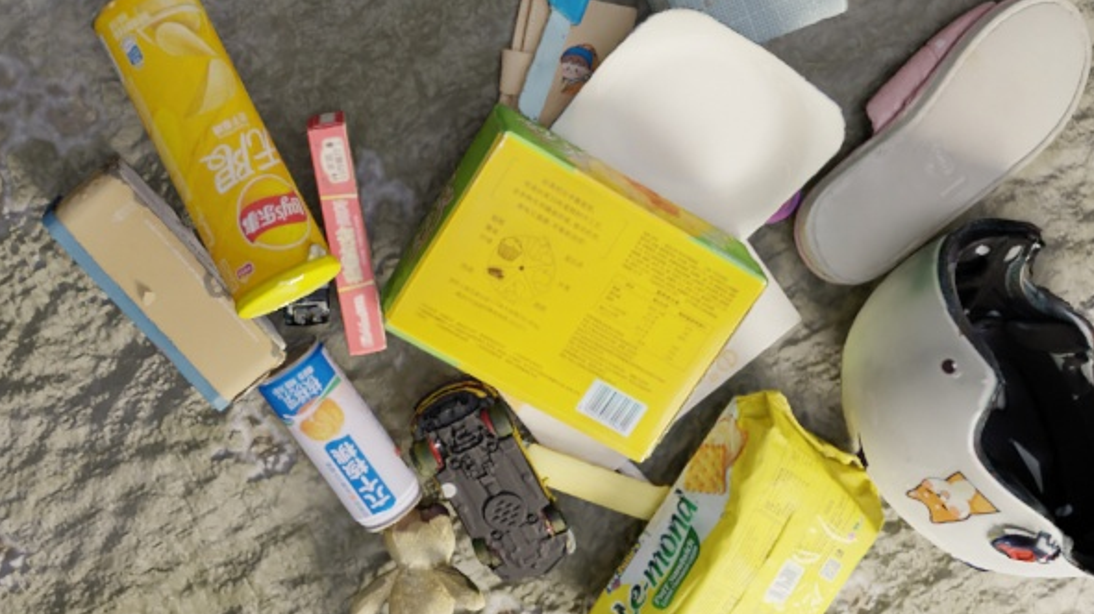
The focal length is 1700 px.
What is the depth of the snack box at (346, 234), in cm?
112.6
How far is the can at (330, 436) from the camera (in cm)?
116.2
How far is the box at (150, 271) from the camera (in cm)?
109.8
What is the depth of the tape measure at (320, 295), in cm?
113.0
